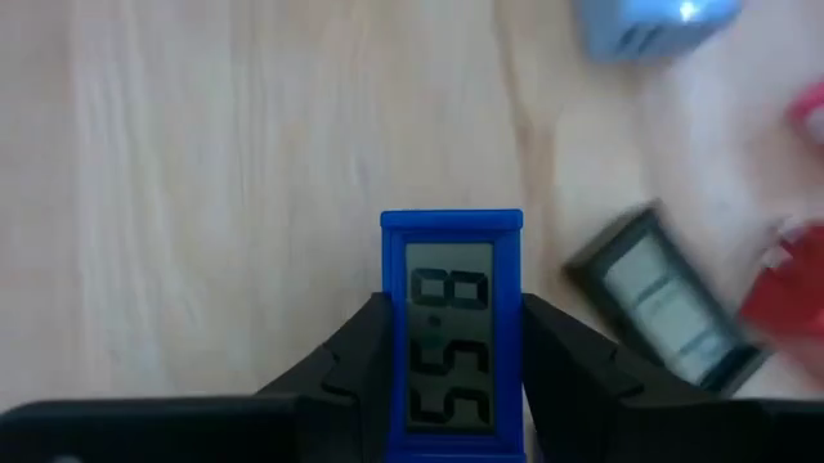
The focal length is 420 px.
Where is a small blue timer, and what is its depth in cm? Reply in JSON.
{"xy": [634, 30], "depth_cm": 14.4}
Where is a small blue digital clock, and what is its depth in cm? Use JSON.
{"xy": [451, 248], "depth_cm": 10.4}
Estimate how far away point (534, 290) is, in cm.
15.0
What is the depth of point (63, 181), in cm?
13.2
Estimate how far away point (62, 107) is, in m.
0.136
